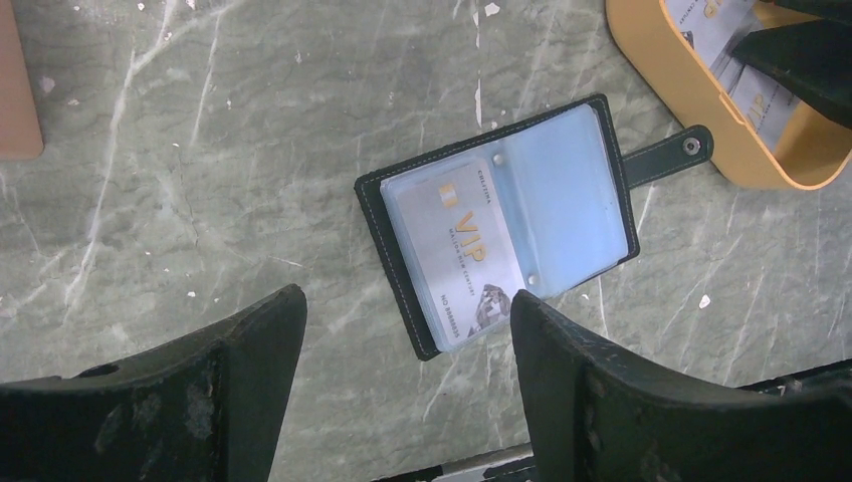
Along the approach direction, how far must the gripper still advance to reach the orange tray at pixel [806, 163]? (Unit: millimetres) The orange tray at pixel [806, 163] is 142 mm ahead.
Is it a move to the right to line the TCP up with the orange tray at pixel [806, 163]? yes
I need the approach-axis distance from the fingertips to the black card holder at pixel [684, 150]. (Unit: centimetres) 11.7 cm from the fingertips.
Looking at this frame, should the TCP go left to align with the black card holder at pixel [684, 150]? no
